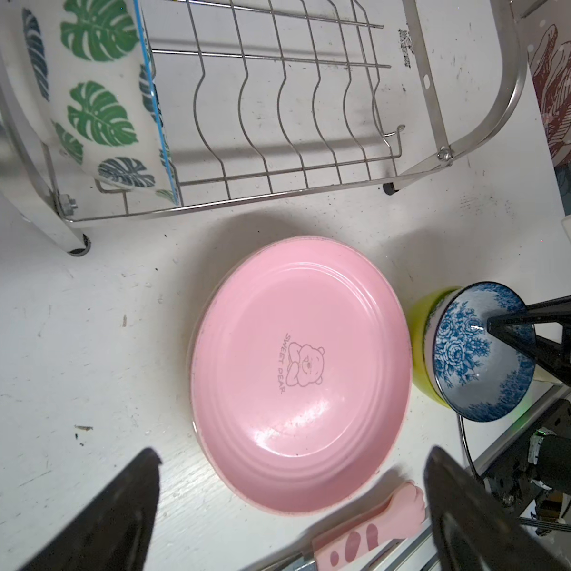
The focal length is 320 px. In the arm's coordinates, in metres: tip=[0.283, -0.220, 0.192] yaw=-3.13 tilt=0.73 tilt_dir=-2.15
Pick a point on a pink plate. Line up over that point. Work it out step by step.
Pink plate: at (302, 363)
Spot straight below the gripper: (196, 386)
Error right in the picture ≈ 0.094 m
Error up in the picture ≈ 0.006 m
Picture right, in the arm's axes = (cos(yaw), sin(yaw)) = (cos(-3.13), sin(-3.13)) = (-1.000, -0.012)
Picture up, in the arm's axes = (-sin(yaw), cos(yaw)) = (0.012, -1.000)
Move = error right × picture right + error up × picture up = 0.094 × (-1.000, -0.012) + 0.006 × (0.012, -1.000) = (-0.094, -0.007) m
Target = tip + move = (0.283, -0.220) + (-0.094, -0.007) = (0.189, -0.227) m
Distance to move = √((-0.094)² + (-0.007)²) = 0.094 m
Lined up before the move (within 0.02 m)? 0.094 ≥ 0.02, so no
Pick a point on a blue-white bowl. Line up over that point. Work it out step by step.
Blue-white bowl: at (480, 373)
Spot straight below the gripper: (196, 386)
Error right in the picture ≈ 0.273 m
Error up in the picture ≈ -0.010 m (measured parallel to the ground, though from here the point appears above the landing spot)
Picture right, in the arm's axes = (cos(yaw), sin(yaw)) = (cos(-3.13), sin(-3.13)) = (-1.000, -0.012)
Picture up, in the arm's axes = (-sin(yaw), cos(yaw)) = (0.012, -1.000)
Move = error right × picture right + error up × picture up = 0.273 × (-1.000, -0.012) + (-0.010) × (0.012, -1.000) = (-0.273, 0.007) m
Target = tip + move = (0.283, -0.220) + (-0.273, 0.007) = (0.010, -0.213) m
Distance to move = √((-0.273)² + 0.007²) = 0.273 m
Lined up before the move (within 0.02 m)? 0.273 ≥ 0.02, so no
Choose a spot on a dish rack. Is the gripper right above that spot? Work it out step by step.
Dish rack: at (274, 90)
Spot straight below the gripper: (196, 386)
Error right in the picture ≈ 0.073 m
Error up in the picture ≈ 0.246 m
Picture right, in the arm's axes = (cos(yaw), sin(yaw)) = (cos(-3.13), sin(-3.13)) = (-1.000, -0.012)
Picture up, in the arm's axes = (-sin(yaw), cos(yaw)) = (0.012, -1.000)
Move = error right × picture right + error up × picture up = 0.073 × (-1.000, -0.012) + 0.246 × (0.012, -1.000) = (-0.070, -0.247) m
Target = tip + move = (0.283, -0.220) + (-0.070, -0.247) = (0.213, -0.467) m
Distance to move = √((-0.070)² + (-0.247)²) = 0.257 m
Lined up (within 0.02 m)? 0.257 ≥ 0.02, so no
